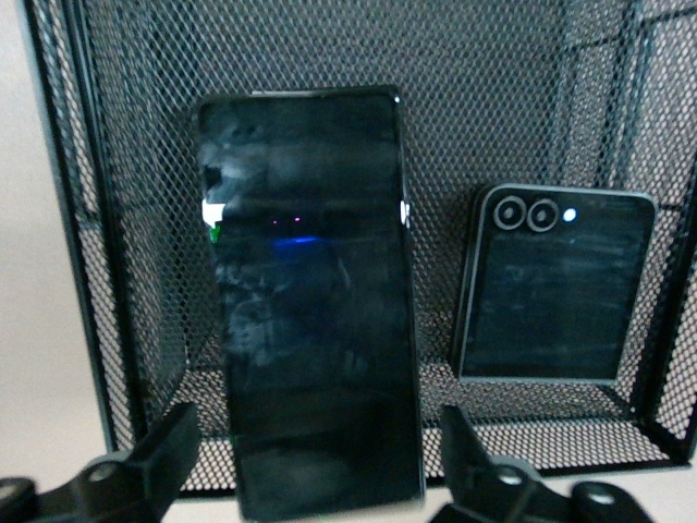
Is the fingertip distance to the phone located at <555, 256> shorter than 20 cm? yes
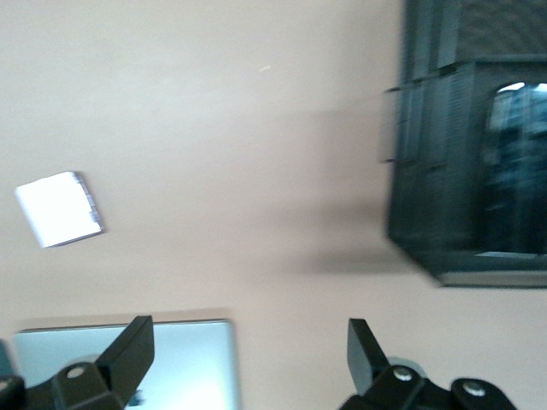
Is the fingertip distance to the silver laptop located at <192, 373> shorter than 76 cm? yes
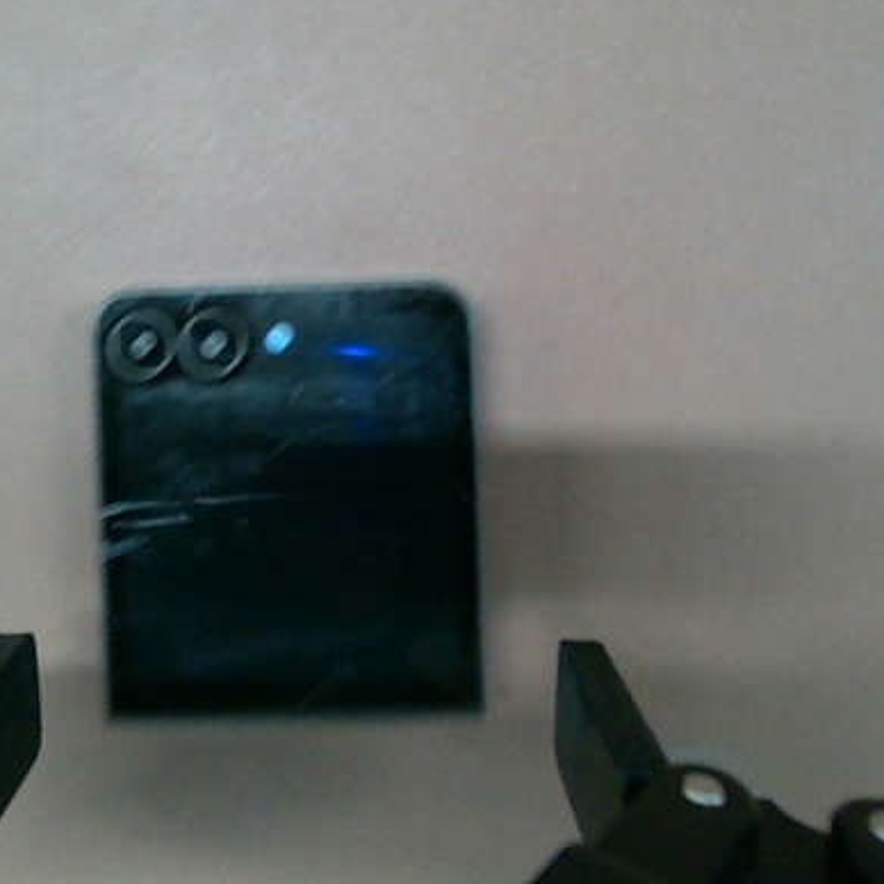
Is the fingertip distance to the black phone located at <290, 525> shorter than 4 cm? yes
